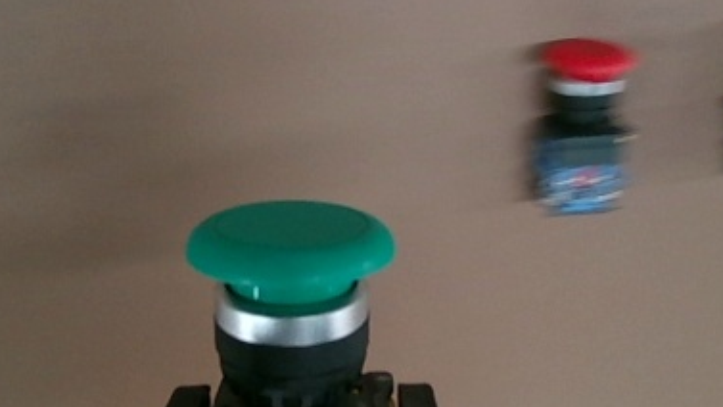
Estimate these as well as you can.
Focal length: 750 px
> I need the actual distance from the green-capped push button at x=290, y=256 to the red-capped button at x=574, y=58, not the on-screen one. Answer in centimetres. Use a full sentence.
The green-capped push button at x=290, y=256 and the red-capped button at x=574, y=58 are 23.4 centimetres apart.
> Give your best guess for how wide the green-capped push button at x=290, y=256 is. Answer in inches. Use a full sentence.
For the green-capped push button at x=290, y=256, the width is 1.4 inches.
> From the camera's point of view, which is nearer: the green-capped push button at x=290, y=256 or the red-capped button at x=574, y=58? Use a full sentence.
For the green-capped push button at x=290, y=256 versus the red-capped button at x=574, y=58, closer to the camera is the green-capped push button.
